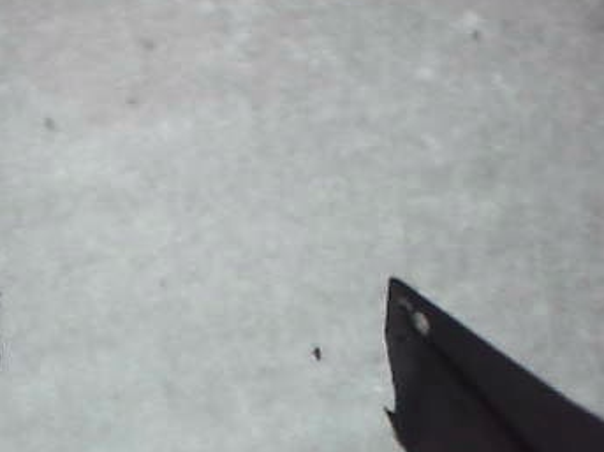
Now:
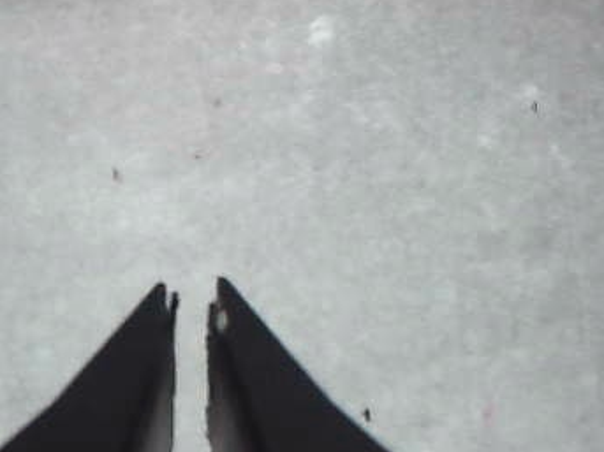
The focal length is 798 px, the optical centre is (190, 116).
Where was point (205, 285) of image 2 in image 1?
[148, 234]
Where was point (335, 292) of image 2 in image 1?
[279, 233]
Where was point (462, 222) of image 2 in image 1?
[405, 156]
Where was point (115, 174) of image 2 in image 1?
[48, 123]
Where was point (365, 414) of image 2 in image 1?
[315, 353]
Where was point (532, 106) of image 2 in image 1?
[474, 35]
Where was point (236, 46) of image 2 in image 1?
out of view
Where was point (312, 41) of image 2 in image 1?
out of view
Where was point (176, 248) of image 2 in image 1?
[116, 196]
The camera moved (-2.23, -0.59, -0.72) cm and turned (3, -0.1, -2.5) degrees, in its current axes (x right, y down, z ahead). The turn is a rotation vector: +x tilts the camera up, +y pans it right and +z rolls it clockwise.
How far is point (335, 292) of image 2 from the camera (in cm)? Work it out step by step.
In image 1: (279, 233)
Lens distortion: small
Corrected for the turn = (279, 233) rotated by (-3, 0.1, 2.5) degrees = (275, 280)
Parallax in x = 275 − 335 = -60 px
Pixels from centre = 275 − 190 = 85 px
Depth = (focal length × move right − pixels from centre × move ahead) ÷ parallax = (798 × (-2.23) − 85 × (-0.72)) ÷ (-60) = (-1779.54 − (-61.2)) ÷ (-60) = -1718.34 ÷ (-60) = 28.6 cm
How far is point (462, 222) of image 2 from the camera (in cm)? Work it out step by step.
In image 1: (405, 156)
Lens distortion: small
Corrected for the turn = (405, 156) rotated by (-3, 0.1, 2.5) degrees = (405, 207)
Parallax in x = 405 − 462 = -57 px
Pixels from centre = 405 − 190 = 215 px
Depth = (focal length × move right − pixels from centre × move ahead) ÷ parallax = (798 × (-2.23) − 215 × (-0.72)) ÷ (-57) = (-1779.54 − (-154.8)) ÷ (-57) = -1624.74 ÷ (-57) = 28.5 cm
